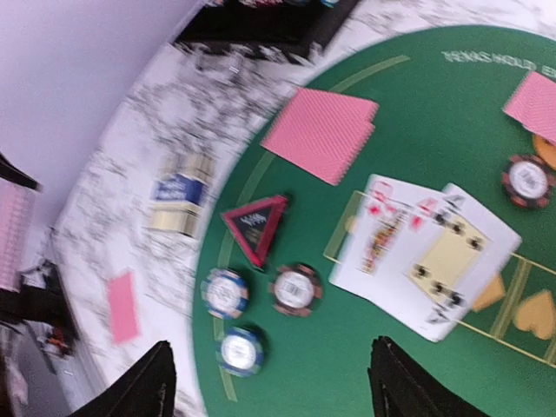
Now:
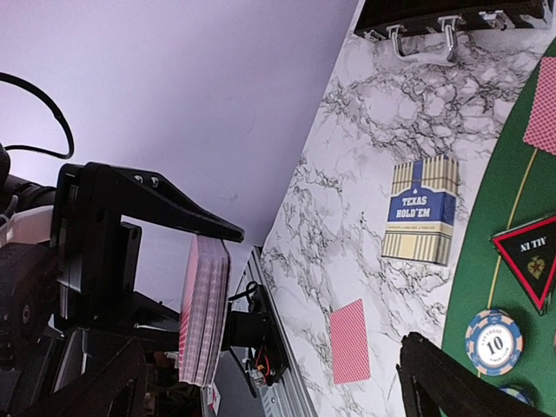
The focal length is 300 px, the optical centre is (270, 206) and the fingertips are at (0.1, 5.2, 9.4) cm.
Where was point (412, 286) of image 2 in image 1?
[166, 254]
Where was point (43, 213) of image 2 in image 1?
out of view
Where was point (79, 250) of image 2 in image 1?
out of view
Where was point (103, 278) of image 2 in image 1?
out of view
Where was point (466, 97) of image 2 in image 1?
[233, 110]
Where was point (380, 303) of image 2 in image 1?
[144, 270]
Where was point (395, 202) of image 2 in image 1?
[158, 185]
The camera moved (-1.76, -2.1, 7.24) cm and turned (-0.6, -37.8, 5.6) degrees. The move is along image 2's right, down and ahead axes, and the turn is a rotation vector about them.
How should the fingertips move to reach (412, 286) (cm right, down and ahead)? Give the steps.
Same point in image 1: (166, 254)
Lens distortion: too large to triangulate
Depth ≈ 24.0 cm
Right of the camera ≈ 12.6 cm
Down from the camera ≈ 7.1 cm
Offset = (right, down, depth) − fingertips = (12.6, 7.1, 24.0) − (0.1, 5.2, 9.4) = (12.5, 1.9, 14.6) cm
Between the fingers? no
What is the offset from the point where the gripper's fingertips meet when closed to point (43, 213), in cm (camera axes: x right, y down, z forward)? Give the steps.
Same point in image 1: out of view, so can't triangulate
Depth ≈ 12.8 cm
Right of the camera ≈ -12.1 cm
Down from the camera ≈ 0.4 cm
Offset = (right, down, depth) − fingertips = (-12.1, 0.4, 12.8) − (0.1, 5.2, 9.4) = (-12.2, -4.8, 3.4) cm
Between the fingers? no
